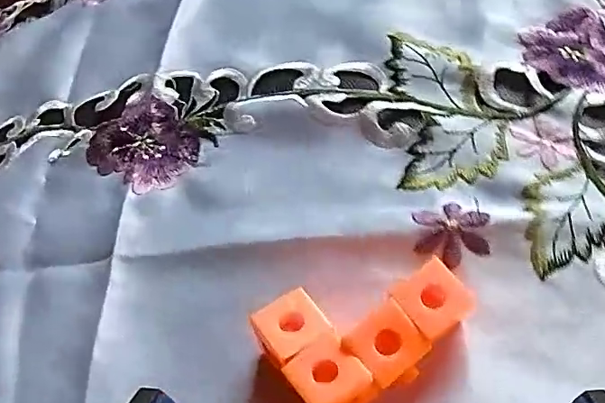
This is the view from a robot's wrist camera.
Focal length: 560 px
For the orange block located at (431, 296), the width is 19 mm.
